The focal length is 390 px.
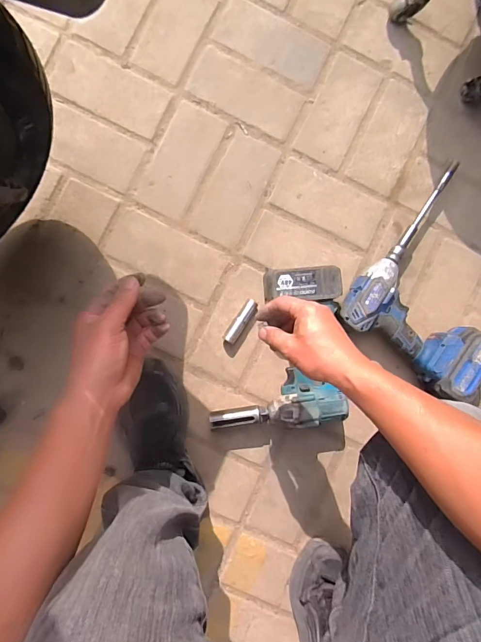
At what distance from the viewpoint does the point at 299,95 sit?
643 mm

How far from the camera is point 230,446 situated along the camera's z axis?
0.631 metres

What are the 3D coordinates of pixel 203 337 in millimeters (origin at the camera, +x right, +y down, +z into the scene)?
(-60, 26, 630)

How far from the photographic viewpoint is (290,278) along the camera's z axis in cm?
56.7

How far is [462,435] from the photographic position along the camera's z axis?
0.317 meters

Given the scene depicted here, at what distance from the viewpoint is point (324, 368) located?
390mm

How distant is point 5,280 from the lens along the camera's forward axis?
1.983 ft

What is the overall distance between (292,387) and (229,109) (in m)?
0.463

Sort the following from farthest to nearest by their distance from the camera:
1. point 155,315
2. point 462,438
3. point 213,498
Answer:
point 213,498, point 155,315, point 462,438

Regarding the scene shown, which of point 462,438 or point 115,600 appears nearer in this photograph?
point 115,600

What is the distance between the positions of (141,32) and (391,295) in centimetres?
58.0

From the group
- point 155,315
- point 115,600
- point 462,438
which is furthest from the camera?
point 155,315

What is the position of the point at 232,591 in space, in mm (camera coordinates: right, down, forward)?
(-13, 438, 628)

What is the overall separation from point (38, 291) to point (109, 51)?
1.313 feet

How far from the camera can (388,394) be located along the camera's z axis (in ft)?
1.164

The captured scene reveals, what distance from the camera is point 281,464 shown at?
2.110ft

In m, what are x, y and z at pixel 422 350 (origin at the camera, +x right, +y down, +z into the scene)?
(0.284, 0.046, 0.605)

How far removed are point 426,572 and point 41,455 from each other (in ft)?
1.153

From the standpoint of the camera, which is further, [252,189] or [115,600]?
[252,189]

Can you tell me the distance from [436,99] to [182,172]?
44.5cm

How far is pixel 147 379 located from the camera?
1.849ft

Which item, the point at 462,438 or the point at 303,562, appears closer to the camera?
the point at 462,438

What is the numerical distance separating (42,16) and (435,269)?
757 mm
